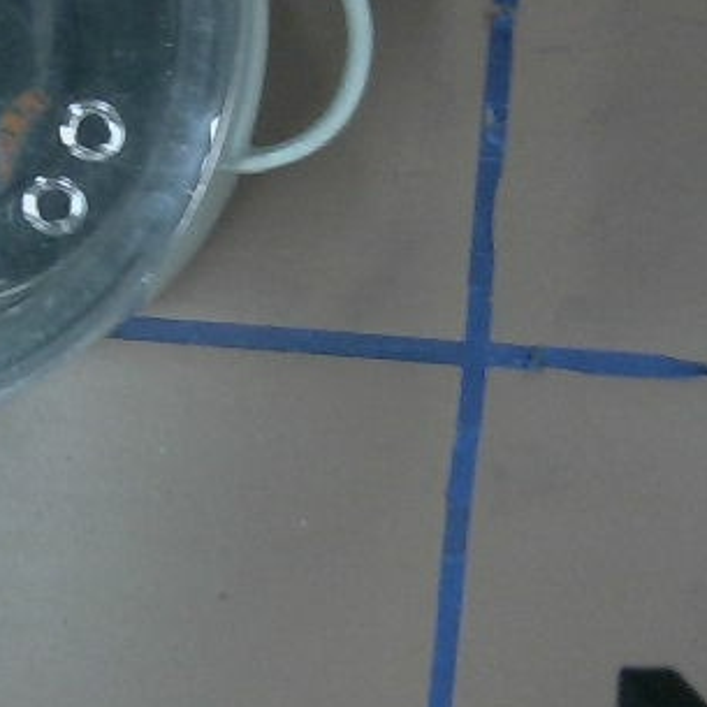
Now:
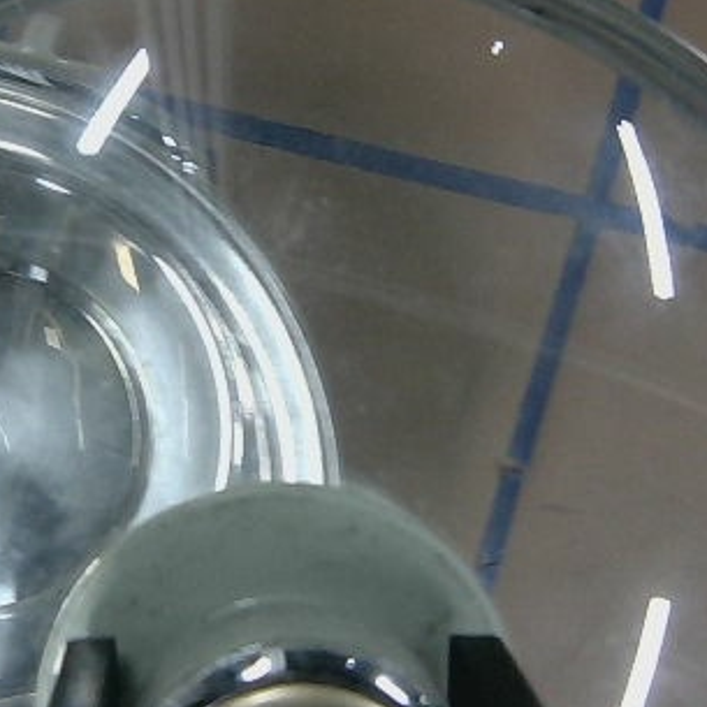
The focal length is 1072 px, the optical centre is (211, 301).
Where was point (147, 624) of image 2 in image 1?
moved
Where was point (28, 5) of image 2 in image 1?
out of view
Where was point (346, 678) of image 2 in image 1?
moved
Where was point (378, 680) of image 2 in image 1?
moved
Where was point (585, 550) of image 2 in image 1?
[595, 91]
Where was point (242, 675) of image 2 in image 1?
moved
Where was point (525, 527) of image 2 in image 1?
[525, 76]
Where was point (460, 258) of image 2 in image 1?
out of view
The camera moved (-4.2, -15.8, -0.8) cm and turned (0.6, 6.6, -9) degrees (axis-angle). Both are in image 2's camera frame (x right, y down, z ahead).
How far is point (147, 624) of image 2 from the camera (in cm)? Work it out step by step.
Match in image 1: it moved, so can't triangulate
Depth ≈ 15.3 cm
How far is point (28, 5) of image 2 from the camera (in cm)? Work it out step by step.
Match in image 1: out of view, so can't triangulate
Depth ≈ 20.3 cm
